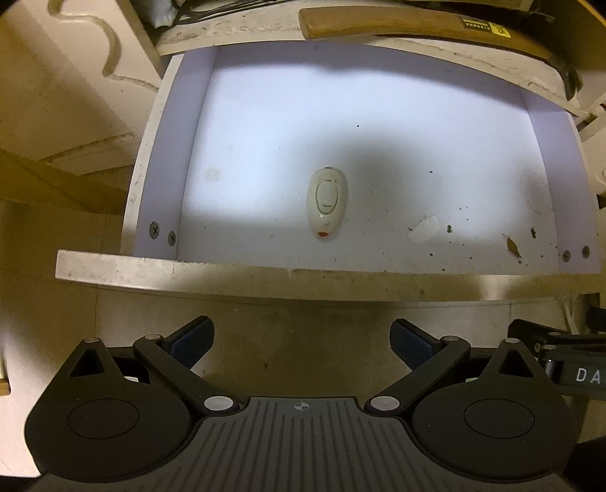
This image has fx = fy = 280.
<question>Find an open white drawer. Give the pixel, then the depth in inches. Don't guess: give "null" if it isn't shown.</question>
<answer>(378, 113), 9.6 inches</answer>
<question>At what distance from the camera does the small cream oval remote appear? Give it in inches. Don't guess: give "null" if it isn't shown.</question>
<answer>8.2</answer>
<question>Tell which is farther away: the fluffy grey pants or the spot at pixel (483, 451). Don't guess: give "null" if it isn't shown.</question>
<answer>null</answer>
